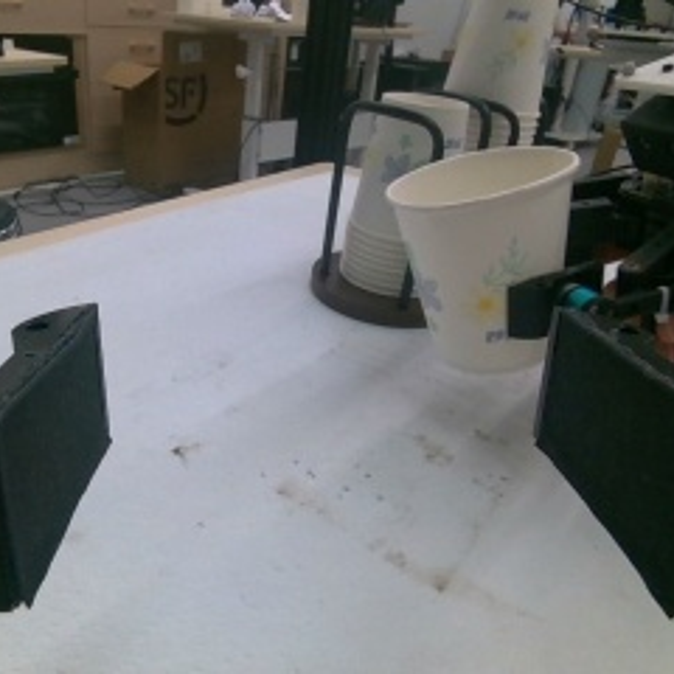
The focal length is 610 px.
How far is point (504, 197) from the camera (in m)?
0.225
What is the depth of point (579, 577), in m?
0.224
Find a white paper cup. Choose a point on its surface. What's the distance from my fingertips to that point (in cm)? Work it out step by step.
Where the fingertips would meet: pixel (319, 377), depth ≈ 11.4 cm
White paper cup: pixel (478, 203), depth ≈ 22.7 cm
Ahead = object depth - fingertip depth = 22.7 - 11.4 = 11.3 cm
Right of the fingertips ≈ 6.9 cm
Down from the fingertips ≈ -5.7 cm
Distance = √(ahead² + right² + down²) = √(11.3² + 6.9² + (-5.7)²) = 14.4 cm
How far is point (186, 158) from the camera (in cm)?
276.6
